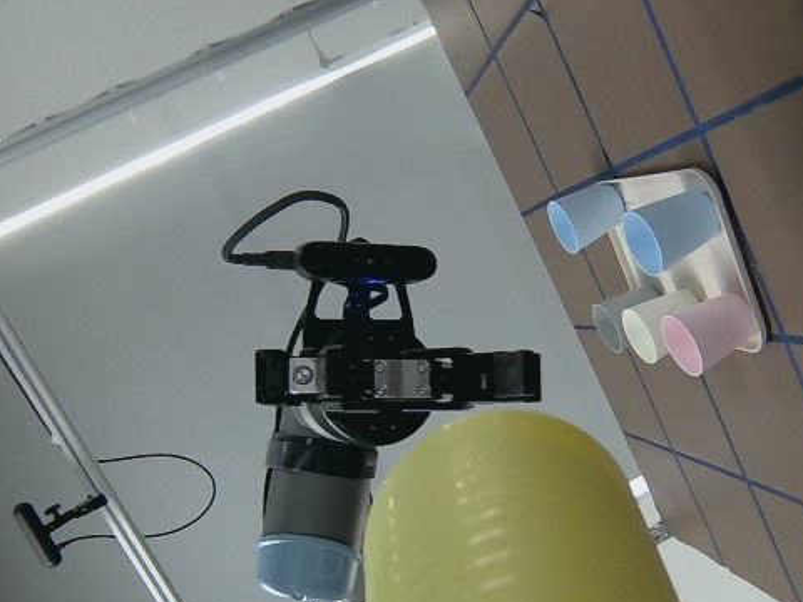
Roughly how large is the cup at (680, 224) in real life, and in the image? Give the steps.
Real size ≈ 10.1 cm
Endpoints: (632, 248), (715, 207)
Size in the image = √((715 - 632)² + (248 - 207)²) = 93 px
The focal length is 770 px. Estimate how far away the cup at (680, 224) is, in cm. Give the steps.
Depth = focal length × real size / size in the image = 770 × 10.1 / 93 = 83.6 cm
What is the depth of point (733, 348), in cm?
87.2
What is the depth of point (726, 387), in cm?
103.2
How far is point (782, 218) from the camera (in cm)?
73.6
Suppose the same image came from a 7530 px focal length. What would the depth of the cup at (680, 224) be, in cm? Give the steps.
Depth = focal length × real size / size in the image = 7530 × 10.1 / 93 = 817.8 cm
